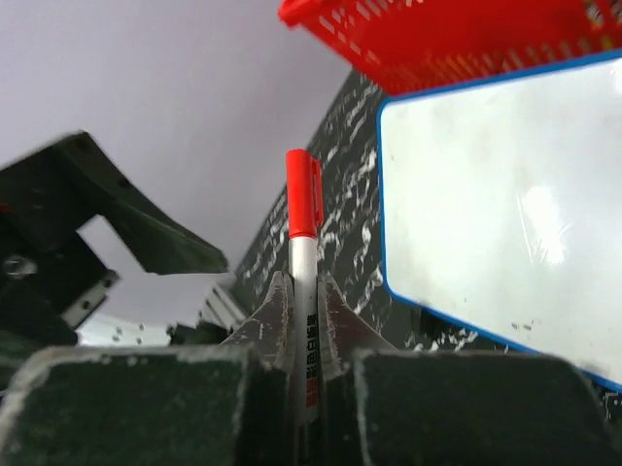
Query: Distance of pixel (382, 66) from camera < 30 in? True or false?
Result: True.
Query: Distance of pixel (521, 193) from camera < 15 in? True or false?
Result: True.
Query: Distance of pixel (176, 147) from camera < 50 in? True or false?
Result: True.
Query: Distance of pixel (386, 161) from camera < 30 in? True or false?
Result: True.
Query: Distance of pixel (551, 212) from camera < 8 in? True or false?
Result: False.
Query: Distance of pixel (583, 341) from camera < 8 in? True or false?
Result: False.
